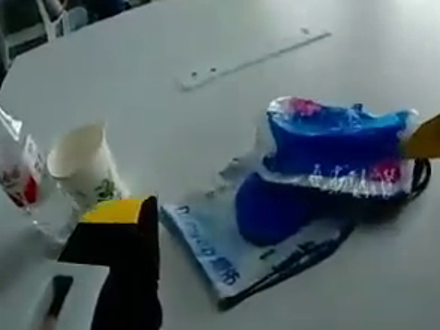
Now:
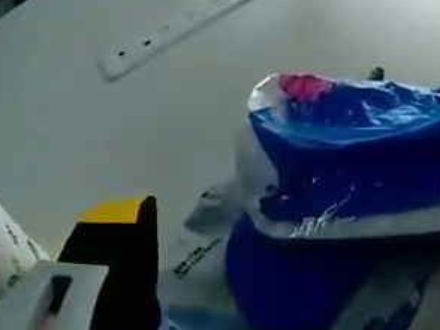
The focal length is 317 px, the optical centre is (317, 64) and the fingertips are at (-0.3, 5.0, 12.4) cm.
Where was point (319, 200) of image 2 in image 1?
[297, 163]
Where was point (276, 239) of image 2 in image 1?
[270, 181]
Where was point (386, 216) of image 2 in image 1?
[333, 180]
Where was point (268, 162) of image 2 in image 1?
[272, 139]
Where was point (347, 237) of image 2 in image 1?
[309, 186]
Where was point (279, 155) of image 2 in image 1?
[280, 136]
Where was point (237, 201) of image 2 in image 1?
[251, 163]
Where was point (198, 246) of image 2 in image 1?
[223, 185]
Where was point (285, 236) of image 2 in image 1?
[276, 180]
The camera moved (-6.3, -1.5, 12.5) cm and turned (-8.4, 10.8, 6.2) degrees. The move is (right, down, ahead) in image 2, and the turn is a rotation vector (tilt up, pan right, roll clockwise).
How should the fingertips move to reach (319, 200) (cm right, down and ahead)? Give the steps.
In image 1: (297, 163)
Lens distortion: large, but it has little effect on this depth
With the camera's turn undone = (297, 163) rotated by (8.4, -10.8, -6.2) degrees = (246, 121)
Shift in y = 121 - 200 = -79 px
Pixels from centre = 121 - 64 = 57 px
Depth = (focal length × move down - pixels from centre × move ahead) / shift = (317 × (-1.5) - 57 × 12.5) / (-79) = (-475.5 - 712.5) / (-79) = -1188 / (-79) = 15.0 cm
Right of the camera ≈ 0.1 cm
Down from the camera ≈ 6.9 cm
Offset = (right, down, depth) - fingertips = (0.1, 6.9, 15.0) - (-0.3, 5.0, 12.4) = (0.4, 1.9, 2.6) cm
Would closing now pinch that exact spot? no
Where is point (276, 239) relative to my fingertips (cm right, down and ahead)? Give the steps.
In image 1: (270, 181)
Lens distortion: too large to triangulate
Depth by eye ≈ 13.7 cm
Right of the camera ≈ -2.0 cm
Down from the camera ≈ 8.5 cm
Offset = (right, down, depth) - fingertips = (-2.0, 8.5, 13.7) - (-0.3, 5.0, 12.4) = (-1.7, 3.5, 1.3) cm
Would closing now pinch that exact spot? no
